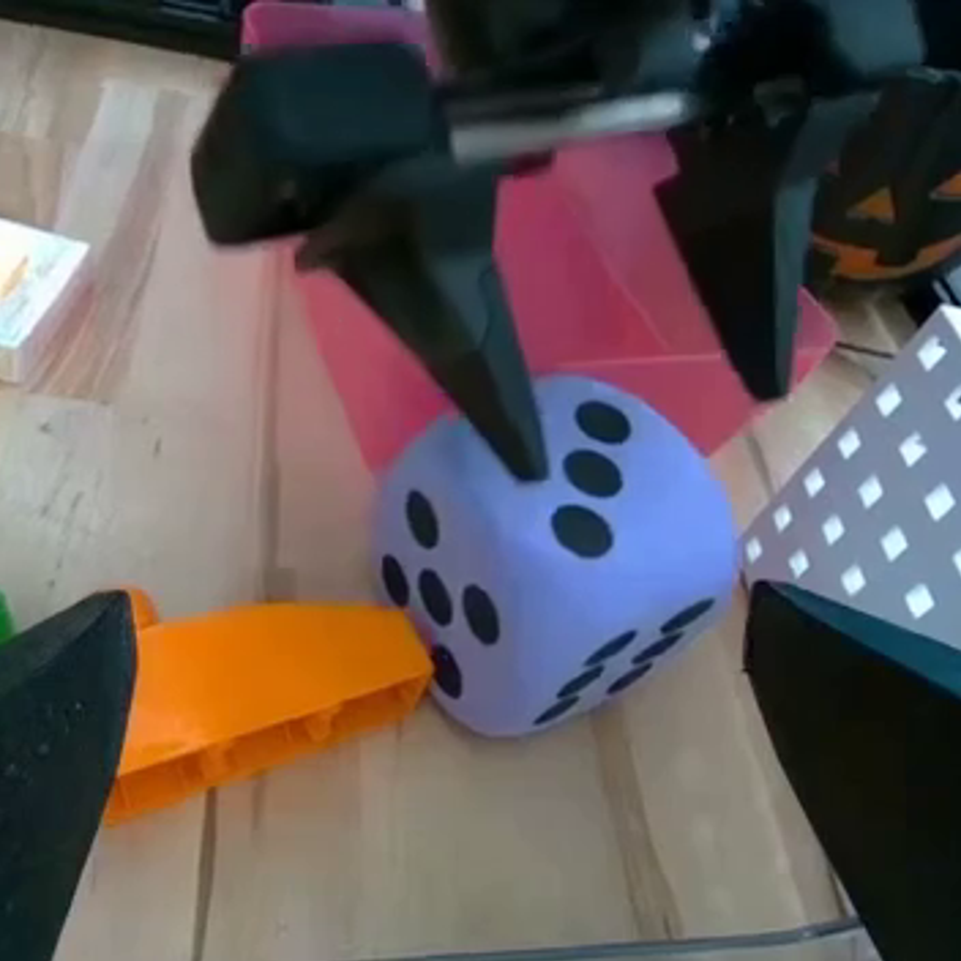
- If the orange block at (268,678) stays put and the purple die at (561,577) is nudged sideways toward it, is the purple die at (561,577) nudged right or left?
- left
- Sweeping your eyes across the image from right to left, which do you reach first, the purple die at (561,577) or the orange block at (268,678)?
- the purple die
